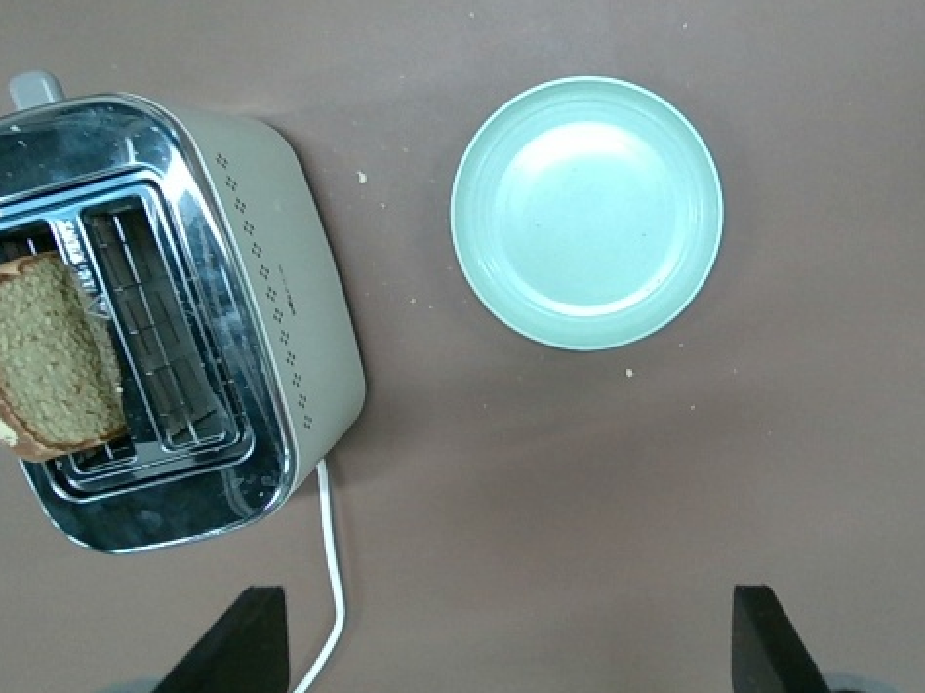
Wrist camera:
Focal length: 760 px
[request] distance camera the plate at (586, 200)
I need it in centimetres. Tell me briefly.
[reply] The range from the camera to the plate at (586, 200) is 56.4 centimetres.
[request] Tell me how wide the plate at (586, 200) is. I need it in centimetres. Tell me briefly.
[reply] The span of the plate at (586, 200) from edge to edge is 19.7 centimetres.
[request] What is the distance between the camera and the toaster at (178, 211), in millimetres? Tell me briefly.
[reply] Along the camera's viewing axis, the toaster at (178, 211) is 394 millimetres out.
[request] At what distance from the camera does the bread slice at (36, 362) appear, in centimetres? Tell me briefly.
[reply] From the viewpoint of this photo, the bread slice at (36, 362) is 38.4 centimetres away.
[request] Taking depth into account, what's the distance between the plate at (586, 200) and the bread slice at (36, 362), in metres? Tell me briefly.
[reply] Between the plate at (586, 200) and the bread slice at (36, 362), the distance is 0.357 metres.
